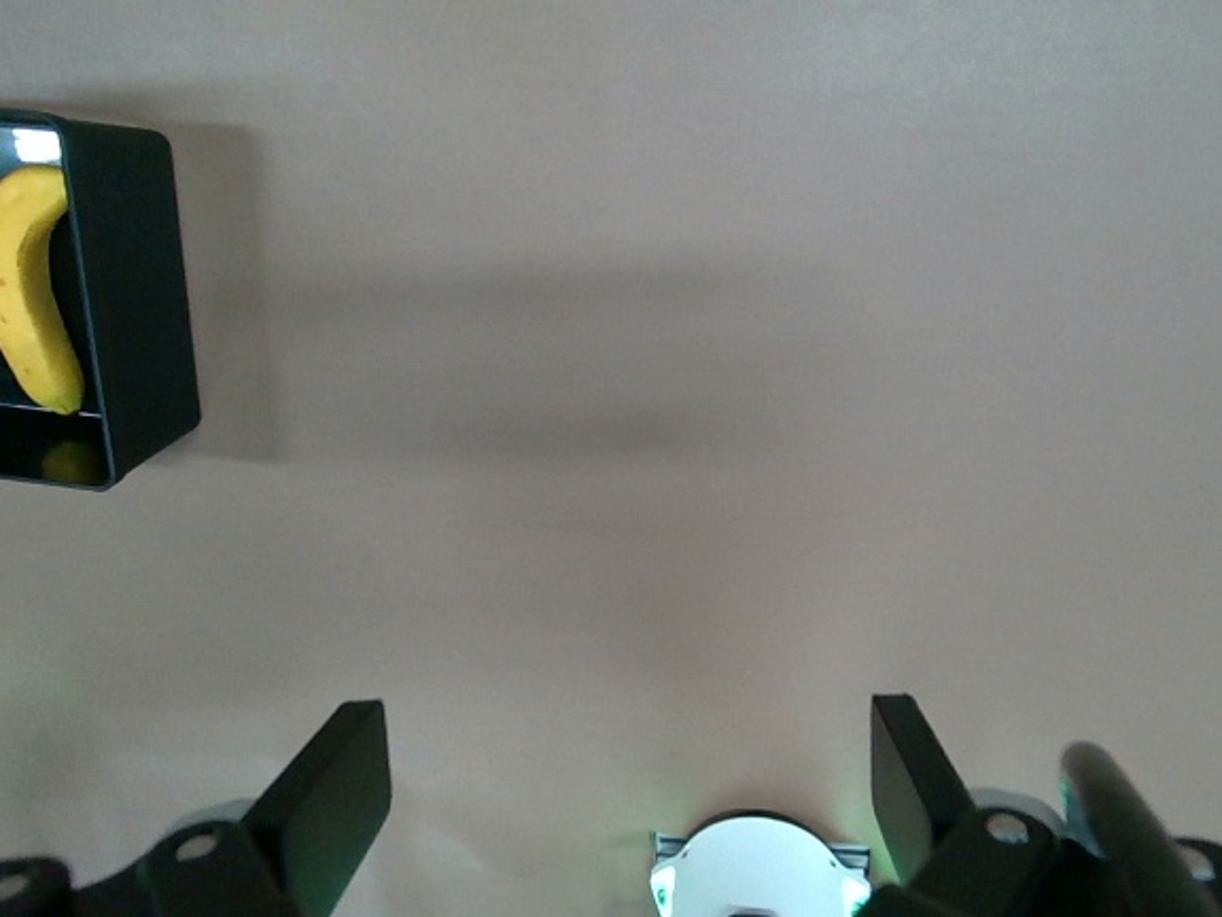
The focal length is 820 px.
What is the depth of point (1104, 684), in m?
0.61
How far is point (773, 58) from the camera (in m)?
0.51
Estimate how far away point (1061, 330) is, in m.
0.54
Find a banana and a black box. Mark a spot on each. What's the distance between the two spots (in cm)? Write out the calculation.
Banana: pixel (35, 342), depth ~ 56.9 cm
Black box: pixel (119, 289), depth ~ 52.5 cm
Gap in the image plane ~ 9.5 cm
Depth gap = 56.9 - 52.5 = 4.4 cm
Total distance = sqrt(gap in the image plane**2 + depth gap**2) = sqrt(9.5**2 + 4.4**2) = 10.5 cm
